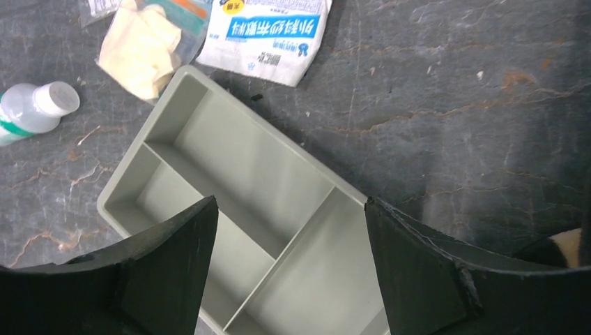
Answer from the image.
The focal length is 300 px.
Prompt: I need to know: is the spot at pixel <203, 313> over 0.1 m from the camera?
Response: Yep.

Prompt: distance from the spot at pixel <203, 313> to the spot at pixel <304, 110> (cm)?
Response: 17

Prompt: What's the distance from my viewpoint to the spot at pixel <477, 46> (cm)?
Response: 21

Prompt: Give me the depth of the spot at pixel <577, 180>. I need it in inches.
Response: 7

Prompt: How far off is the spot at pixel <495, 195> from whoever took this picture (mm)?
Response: 202

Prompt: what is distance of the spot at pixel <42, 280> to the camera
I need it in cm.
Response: 5

